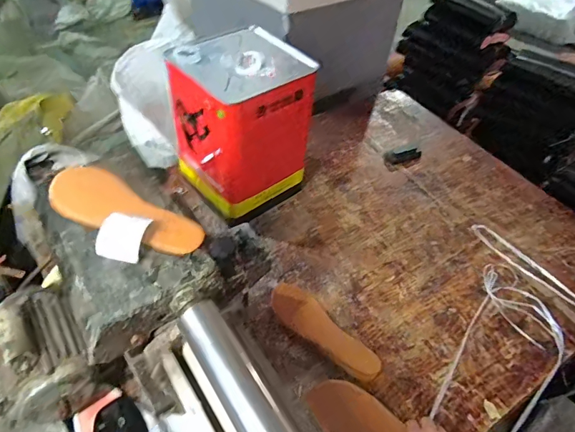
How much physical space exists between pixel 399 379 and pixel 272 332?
25.8 cm

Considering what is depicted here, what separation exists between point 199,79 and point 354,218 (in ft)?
1.696

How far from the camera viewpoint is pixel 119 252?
0.556 metres

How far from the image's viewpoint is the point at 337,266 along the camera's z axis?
101.2 centimetres

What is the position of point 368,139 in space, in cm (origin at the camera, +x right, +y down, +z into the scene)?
(25.3, -23.7, 135.8)

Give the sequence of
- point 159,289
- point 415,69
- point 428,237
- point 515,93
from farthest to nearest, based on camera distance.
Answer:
point 415,69, point 515,93, point 428,237, point 159,289

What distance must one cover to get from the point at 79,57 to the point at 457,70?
6.897 feet

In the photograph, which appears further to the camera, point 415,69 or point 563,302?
point 415,69

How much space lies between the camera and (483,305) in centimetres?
94.9

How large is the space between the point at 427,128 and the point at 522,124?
0.953 m

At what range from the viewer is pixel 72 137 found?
215.4 centimetres

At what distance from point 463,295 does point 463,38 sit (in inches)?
59.15

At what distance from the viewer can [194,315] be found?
1.727 feet

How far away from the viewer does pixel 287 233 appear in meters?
1.045

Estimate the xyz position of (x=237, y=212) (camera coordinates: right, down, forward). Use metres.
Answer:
(-0.118, -0.008, 1.019)

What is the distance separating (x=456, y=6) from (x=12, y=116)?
2102mm

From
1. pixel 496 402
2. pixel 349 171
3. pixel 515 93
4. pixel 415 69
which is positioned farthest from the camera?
pixel 415 69

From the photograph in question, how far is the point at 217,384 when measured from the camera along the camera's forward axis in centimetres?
47.9

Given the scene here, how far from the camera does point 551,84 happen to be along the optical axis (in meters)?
1.824

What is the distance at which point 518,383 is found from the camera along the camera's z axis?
0.833m

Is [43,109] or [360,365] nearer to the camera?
[360,365]

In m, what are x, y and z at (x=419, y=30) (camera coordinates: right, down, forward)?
(0.639, -0.899, 2.113)

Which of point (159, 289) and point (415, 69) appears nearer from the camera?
point (159, 289)
